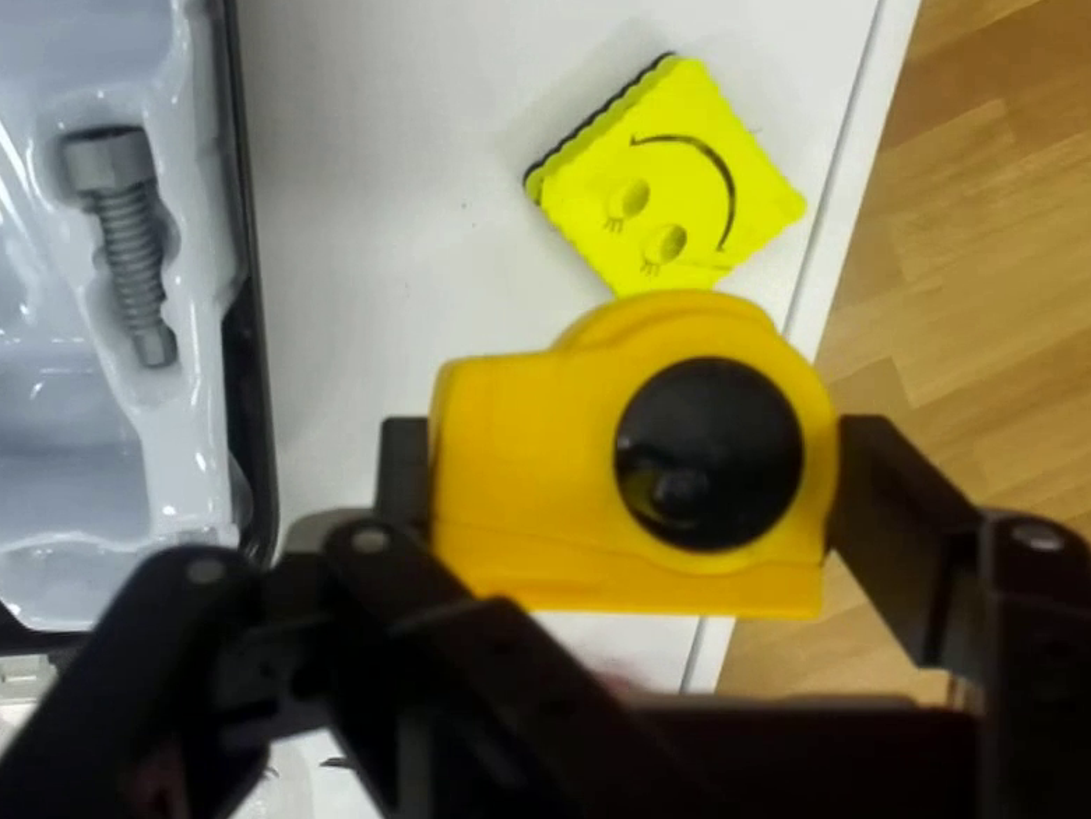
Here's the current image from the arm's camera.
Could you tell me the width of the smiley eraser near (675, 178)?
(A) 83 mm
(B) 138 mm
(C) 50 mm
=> (C)
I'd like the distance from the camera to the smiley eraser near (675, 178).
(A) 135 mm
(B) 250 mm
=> (B)
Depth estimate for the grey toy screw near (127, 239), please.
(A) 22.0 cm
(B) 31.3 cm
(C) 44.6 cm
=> (A)
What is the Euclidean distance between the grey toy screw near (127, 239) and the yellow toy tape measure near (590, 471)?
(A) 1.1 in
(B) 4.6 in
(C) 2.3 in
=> (B)
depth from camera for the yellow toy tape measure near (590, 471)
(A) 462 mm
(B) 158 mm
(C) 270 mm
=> (B)
